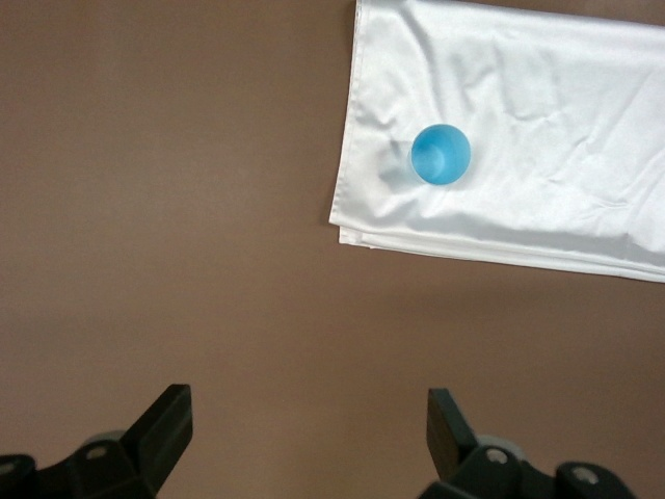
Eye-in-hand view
The spot at column 344, row 408 has a depth from the camera of 61.9 cm.
The 3D distance between the spot at column 265, row 224 and the spot at column 344, row 408 comes to 30.5 cm.
In this image, the depth of the spot at column 605, row 61 is roughly 56.2 cm.
The spot at column 406, row 432 sits 62.4 cm from the camera.
